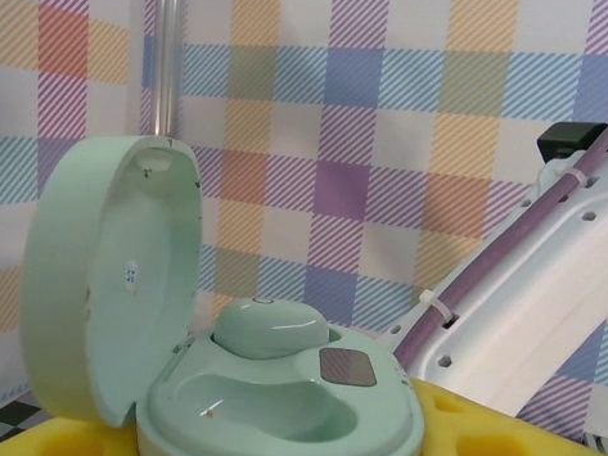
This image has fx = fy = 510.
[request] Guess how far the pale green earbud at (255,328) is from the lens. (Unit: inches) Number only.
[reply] 3.3
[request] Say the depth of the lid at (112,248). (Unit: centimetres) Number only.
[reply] 7.2
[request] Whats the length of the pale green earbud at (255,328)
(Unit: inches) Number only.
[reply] 0.8
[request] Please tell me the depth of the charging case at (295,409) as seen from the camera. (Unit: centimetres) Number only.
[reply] 7.0
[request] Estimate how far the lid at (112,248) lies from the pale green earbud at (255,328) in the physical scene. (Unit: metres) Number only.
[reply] 0.027
